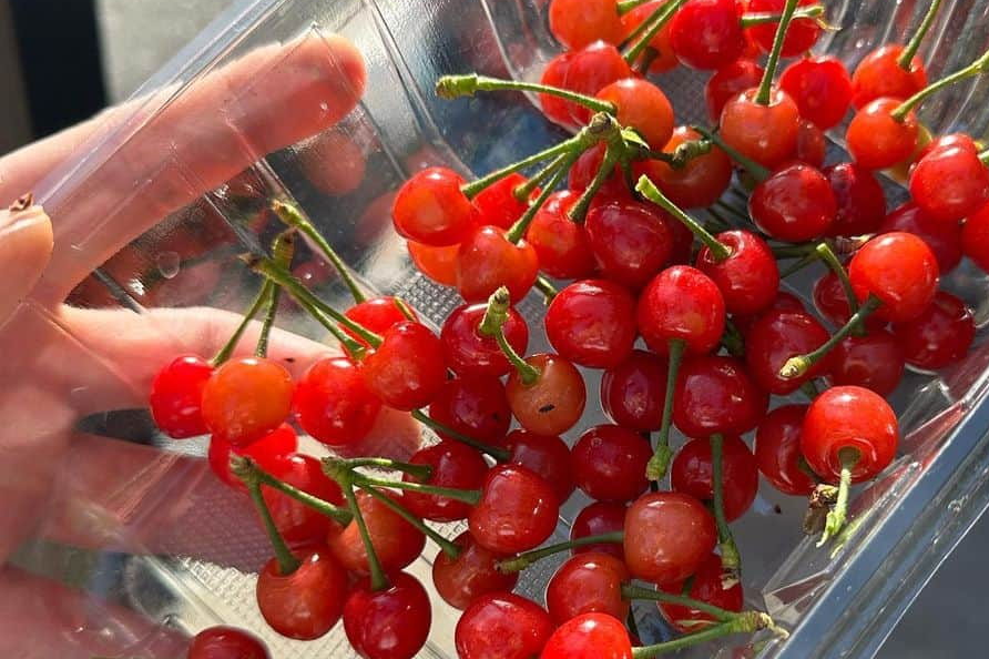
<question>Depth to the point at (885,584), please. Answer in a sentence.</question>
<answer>As far as I can tell, the point at (885,584) is 13.6 inches from the camera.</answer>
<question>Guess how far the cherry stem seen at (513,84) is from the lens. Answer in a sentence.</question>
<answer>The cherry stem seen at (513,84) is at a depth of 14.4 inches.</answer>
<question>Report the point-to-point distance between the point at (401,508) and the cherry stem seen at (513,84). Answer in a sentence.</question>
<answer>The distance from the point at (401,508) to the cherry stem seen at (513,84) is 3.2 inches.</answer>
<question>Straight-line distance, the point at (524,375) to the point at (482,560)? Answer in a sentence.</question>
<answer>The real-world distance between the point at (524,375) and the point at (482,560) is approximately 1.4 inches.</answer>
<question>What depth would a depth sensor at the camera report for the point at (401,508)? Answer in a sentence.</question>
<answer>Relative to the camera, the point at (401,508) sits at a depth of 14.2 inches.</answer>
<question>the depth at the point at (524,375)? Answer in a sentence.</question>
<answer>The camera is separated from the point at (524,375) by 14.2 inches.</answer>
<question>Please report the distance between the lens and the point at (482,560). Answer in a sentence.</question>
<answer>Looking through the camera, the point at (482,560) is about 14.3 inches away.</answer>
